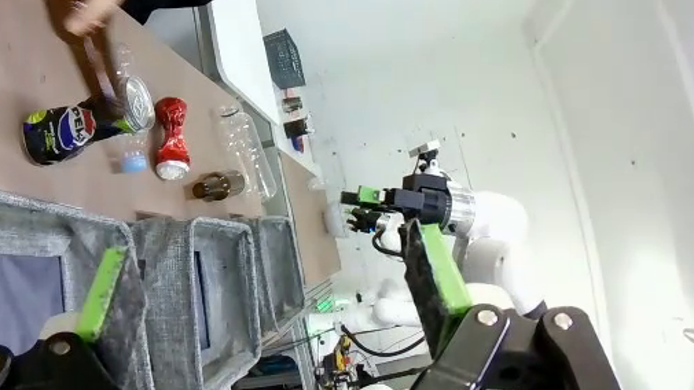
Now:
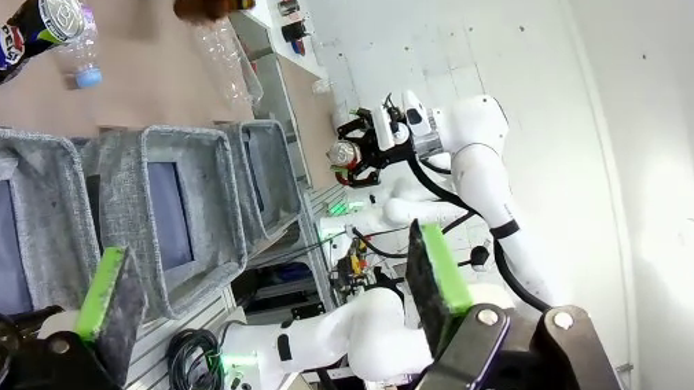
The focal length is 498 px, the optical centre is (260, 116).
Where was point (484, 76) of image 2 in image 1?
[474, 181]
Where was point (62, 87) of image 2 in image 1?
[107, 170]
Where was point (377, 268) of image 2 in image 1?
[359, 366]
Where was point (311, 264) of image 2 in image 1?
[297, 358]
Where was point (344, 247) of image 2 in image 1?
[331, 344]
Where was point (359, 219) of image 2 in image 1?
[348, 316]
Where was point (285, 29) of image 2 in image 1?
[287, 126]
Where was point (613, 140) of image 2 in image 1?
[598, 244]
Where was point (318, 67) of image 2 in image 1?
[313, 165]
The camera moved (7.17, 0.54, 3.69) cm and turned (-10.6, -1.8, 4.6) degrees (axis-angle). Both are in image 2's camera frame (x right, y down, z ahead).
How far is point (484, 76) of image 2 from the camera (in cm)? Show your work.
Match in image 1: (474, 181)
Lens distortion: too large to triangulate
Depth ≈ 331.5 cm
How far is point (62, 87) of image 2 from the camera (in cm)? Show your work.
Match in image 1: (107, 170)
Lens distortion: too large to triangulate
Depth ≈ 58.3 cm
